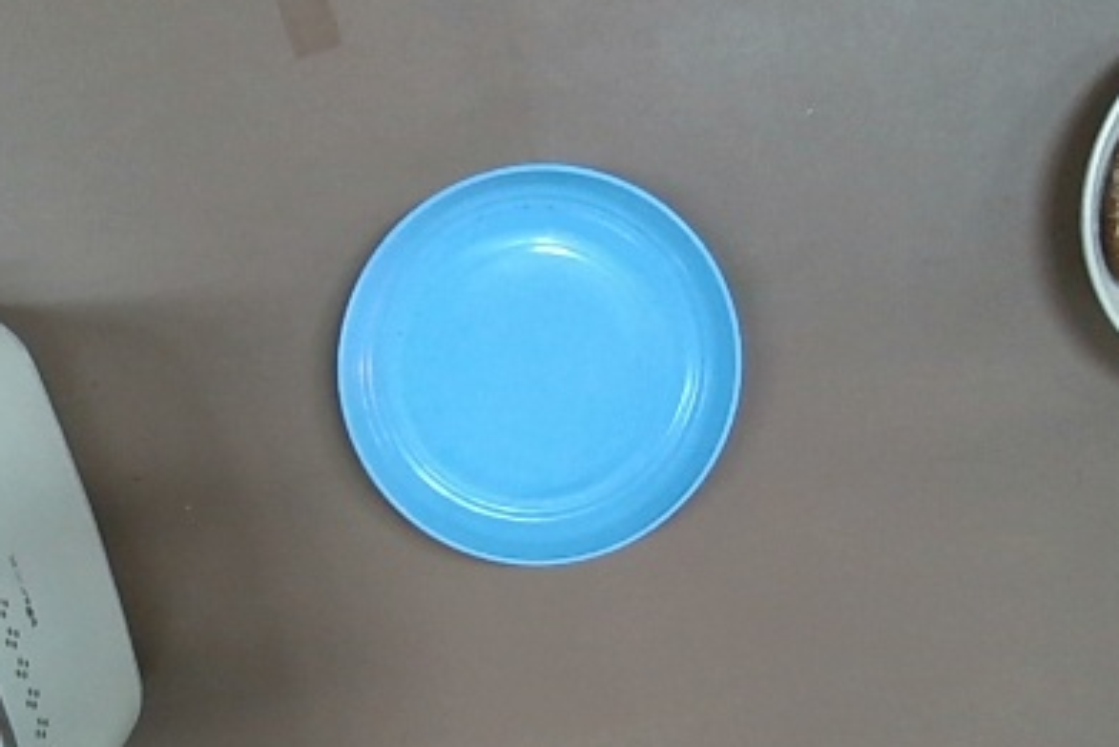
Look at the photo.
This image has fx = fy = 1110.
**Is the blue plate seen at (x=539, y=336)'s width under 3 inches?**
no

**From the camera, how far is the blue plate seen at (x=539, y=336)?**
55.7 centimetres

